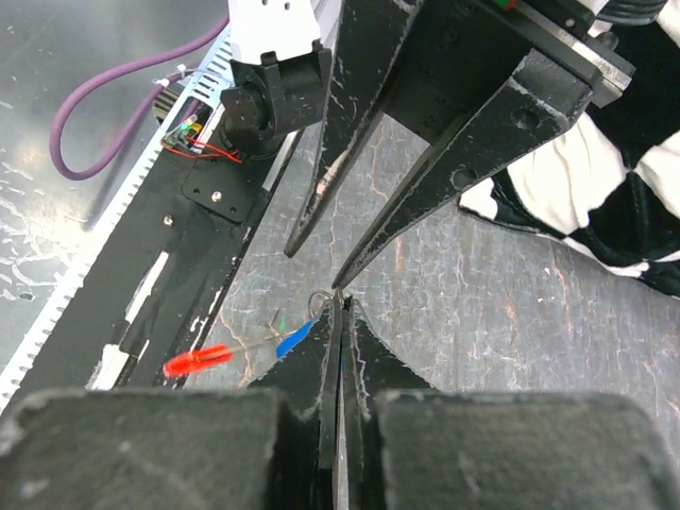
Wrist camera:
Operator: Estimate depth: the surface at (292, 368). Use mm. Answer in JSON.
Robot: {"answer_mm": 89}
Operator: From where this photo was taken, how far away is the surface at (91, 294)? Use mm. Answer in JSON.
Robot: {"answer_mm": 406}
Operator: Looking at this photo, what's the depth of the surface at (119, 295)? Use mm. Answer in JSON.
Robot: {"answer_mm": 414}
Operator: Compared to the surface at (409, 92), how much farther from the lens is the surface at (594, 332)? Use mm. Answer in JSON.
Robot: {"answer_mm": 467}
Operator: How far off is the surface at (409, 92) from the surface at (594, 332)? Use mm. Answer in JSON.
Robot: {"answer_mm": 595}
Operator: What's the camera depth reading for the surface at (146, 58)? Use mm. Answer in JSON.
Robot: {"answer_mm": 453}
